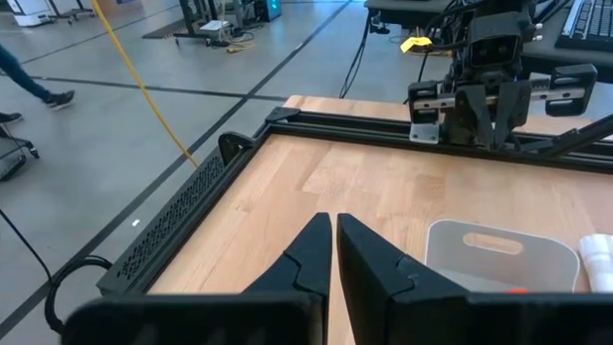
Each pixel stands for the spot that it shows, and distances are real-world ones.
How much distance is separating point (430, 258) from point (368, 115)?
37.5cm

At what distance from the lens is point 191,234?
0.476 meters

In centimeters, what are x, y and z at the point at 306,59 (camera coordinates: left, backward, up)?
(-0.4, -342.5, 120.4)

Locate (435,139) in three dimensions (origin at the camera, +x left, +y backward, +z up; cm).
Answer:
(-23.0, -57.6, 5.9)

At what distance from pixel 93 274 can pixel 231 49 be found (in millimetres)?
3103

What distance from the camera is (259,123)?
2462mm

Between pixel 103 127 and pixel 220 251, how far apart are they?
271.1 cm

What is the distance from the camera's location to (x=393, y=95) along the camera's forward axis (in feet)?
8.635

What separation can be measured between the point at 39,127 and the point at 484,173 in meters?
3.398

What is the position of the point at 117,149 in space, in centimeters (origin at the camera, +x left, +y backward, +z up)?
(138.3, -234.5, 16.7)

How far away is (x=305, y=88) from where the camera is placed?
2.869 m

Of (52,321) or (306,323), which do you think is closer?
(306,323)

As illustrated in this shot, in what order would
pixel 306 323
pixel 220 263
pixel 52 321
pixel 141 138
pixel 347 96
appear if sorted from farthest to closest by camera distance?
pixel 347 96 → pixel 141 138 → pixel 52 321 → pixel 220 263 → pixel 306 323

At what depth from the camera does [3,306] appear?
1390 millimetres

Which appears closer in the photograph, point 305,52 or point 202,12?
point 305,52

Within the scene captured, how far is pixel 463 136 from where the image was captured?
1.832 ft

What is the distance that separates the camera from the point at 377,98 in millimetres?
2624

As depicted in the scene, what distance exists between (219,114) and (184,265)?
234.0cm

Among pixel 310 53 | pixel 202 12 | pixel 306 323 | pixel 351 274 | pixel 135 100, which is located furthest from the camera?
pixel 202 12

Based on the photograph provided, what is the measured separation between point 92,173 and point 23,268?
0.749 m

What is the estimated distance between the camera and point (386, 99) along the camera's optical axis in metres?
2.596

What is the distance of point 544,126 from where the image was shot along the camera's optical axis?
60.5cm
